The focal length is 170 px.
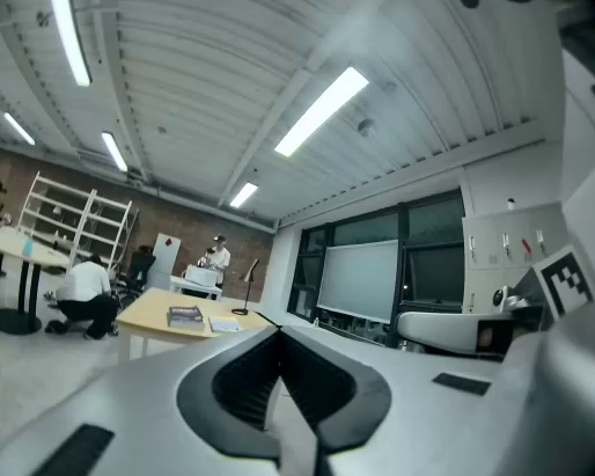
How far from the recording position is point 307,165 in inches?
100.79

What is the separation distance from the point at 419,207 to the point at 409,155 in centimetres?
86.8

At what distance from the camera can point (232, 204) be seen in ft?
11.676

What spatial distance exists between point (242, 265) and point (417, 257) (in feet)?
13.376

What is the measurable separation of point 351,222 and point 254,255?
284.9 cm

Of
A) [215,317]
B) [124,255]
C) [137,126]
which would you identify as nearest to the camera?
[215,317]

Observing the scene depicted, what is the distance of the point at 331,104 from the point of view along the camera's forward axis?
125.2 cm

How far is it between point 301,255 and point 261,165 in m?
2.409

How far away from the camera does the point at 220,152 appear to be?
8.137 feet

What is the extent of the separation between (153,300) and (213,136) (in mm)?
2258

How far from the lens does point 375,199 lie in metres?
2.702

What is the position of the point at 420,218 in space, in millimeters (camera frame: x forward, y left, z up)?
(2409, -1862, 298)

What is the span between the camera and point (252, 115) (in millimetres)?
1771

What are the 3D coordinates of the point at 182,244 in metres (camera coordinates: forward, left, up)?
(3.871, 2.896, -0.170)

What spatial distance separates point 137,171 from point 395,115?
5018 mm

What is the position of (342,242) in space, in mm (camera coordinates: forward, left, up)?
(3628, -926, -95)

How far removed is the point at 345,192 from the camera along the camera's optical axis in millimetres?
3129

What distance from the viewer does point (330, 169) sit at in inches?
101.86

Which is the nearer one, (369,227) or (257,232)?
(369,227)

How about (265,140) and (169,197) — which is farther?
(169,197)

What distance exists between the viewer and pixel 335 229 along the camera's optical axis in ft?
12.786

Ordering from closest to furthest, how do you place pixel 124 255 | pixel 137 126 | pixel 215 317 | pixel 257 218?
pixel 215 317, pixel 137 126, pixel 124 255, pixel 257 218

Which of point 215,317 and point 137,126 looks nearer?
point 215,317
